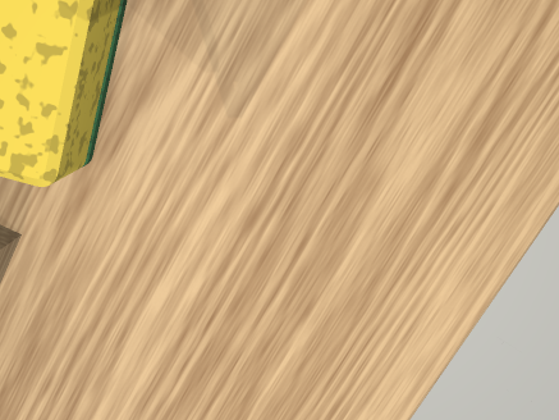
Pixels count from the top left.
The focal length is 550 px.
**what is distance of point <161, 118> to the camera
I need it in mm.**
Around 140 mm.

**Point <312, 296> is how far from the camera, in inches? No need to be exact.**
Around 6 in.

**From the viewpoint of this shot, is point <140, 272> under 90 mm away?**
No.

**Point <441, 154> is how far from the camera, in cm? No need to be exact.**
Around 15 cm.

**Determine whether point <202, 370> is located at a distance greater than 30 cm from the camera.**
No.

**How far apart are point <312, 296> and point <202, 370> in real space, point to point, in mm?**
Around 38 mm.

